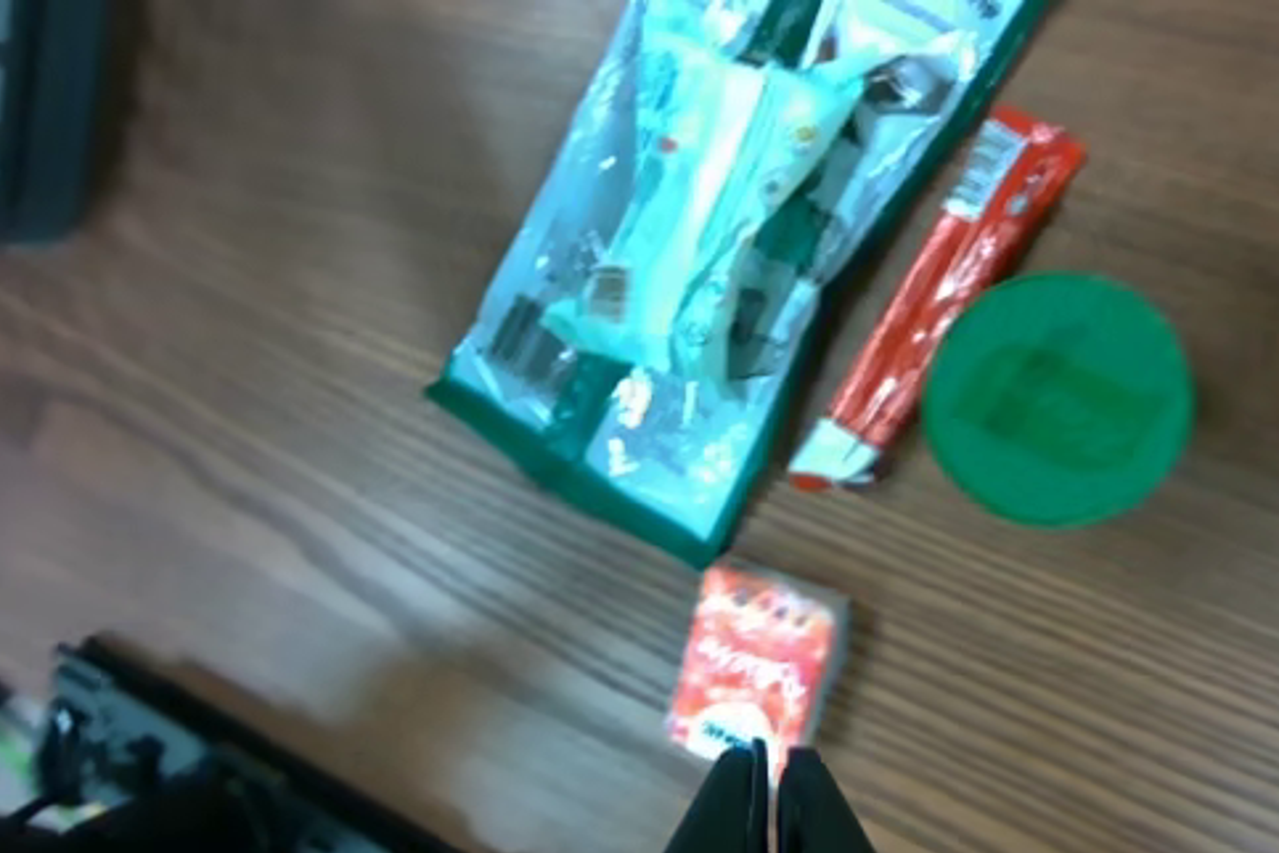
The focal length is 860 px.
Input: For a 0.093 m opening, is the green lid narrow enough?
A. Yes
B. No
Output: A
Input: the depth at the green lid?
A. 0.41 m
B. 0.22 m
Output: B
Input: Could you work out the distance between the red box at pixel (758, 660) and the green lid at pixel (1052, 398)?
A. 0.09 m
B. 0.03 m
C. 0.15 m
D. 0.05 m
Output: C
